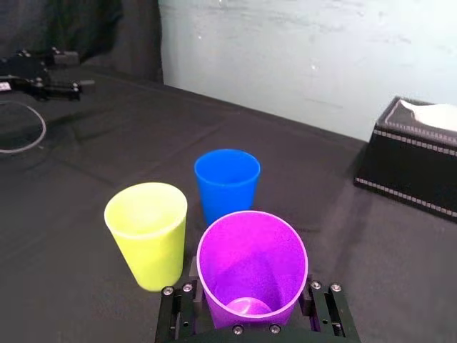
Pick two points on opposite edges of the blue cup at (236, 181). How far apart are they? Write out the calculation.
Actual size ≈ 5.6 cm
Opposite edges: (200, 190), (258, 176)
Size in pixels = √((258 - 200)² + (190 - 176)²) = 60 px
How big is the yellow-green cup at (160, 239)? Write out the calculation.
Actual size ≈ 9.2 cm
Opposite edges: (132, 186), (180, 275)
Size in pixels = √((180 - 132)² + (275 - 186)²) = 101 px
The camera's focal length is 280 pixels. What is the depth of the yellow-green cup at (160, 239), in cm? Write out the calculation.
Distance from the camera = focal length × actual size / size in pixels = 280 × 9.2 / 101 = 25.5 cm
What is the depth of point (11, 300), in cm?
24.2
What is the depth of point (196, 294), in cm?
15.2
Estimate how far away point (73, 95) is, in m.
0.389
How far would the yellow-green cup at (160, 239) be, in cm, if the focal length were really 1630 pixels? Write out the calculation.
Distance from the camera = focal length × actual size / size in pixels = 1630 × 9.2 / 101 = 148.5 cm
